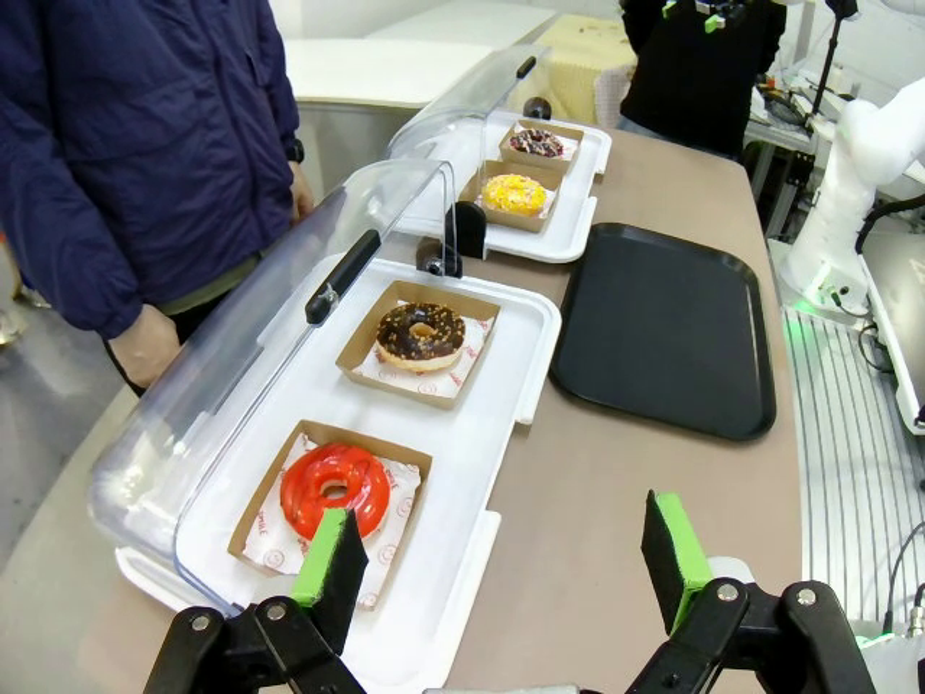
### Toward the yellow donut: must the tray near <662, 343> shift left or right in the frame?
left

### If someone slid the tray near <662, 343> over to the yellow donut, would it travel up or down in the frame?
up

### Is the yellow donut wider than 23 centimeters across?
no

